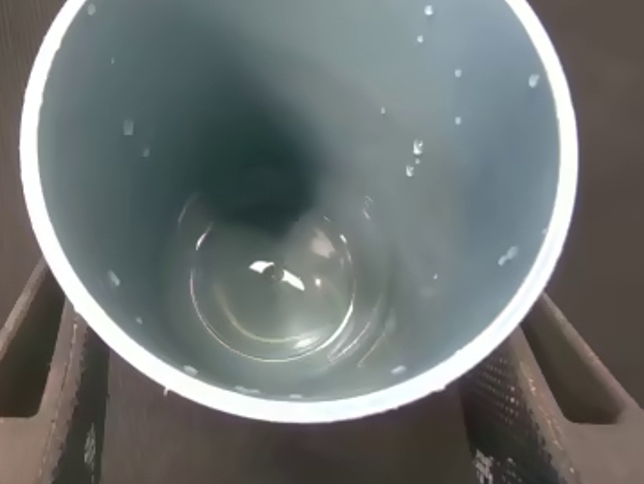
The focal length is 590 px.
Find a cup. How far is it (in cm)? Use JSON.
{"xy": [294, 42], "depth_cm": 11.7}
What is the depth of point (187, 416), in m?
0.171
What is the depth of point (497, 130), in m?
0.096
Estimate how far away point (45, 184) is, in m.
0.080
